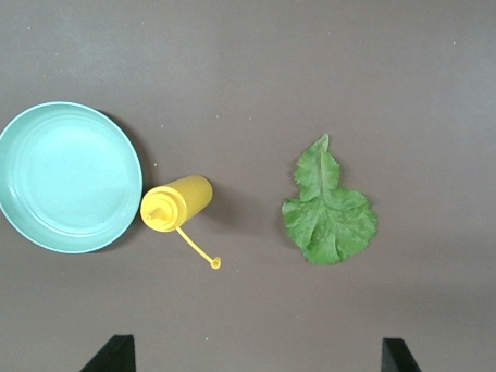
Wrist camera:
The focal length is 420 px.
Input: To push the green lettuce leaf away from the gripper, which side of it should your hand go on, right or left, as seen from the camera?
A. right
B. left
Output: B
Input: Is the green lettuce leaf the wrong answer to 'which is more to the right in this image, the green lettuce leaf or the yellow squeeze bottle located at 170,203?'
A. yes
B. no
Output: B
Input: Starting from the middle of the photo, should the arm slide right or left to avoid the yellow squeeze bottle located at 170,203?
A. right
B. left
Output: A
